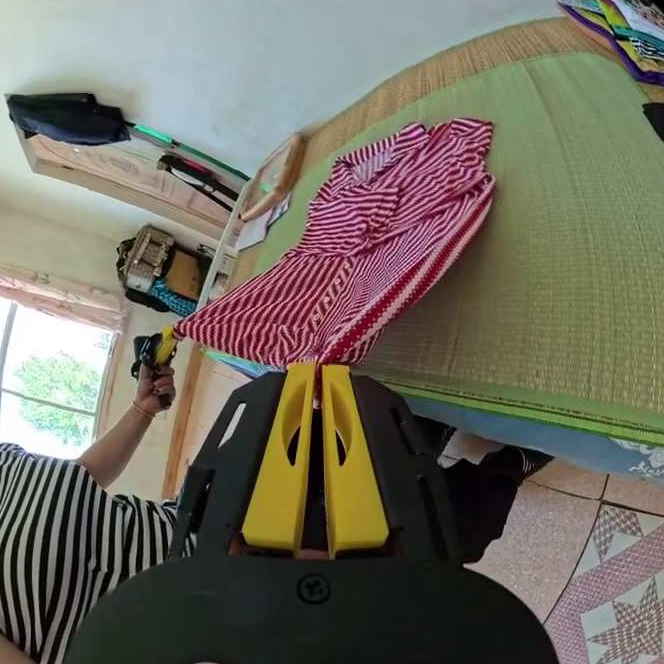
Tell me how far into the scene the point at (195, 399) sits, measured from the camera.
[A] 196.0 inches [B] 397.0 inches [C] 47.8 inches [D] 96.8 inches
[D]
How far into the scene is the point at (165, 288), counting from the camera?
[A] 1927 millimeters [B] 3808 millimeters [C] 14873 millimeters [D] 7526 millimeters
[A]
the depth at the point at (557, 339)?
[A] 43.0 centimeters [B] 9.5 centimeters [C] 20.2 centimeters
[C]
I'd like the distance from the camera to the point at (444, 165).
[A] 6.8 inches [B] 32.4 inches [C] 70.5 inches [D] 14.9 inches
[D]
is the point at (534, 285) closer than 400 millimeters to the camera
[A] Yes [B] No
[A]
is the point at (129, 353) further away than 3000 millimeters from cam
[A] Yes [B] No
[B]
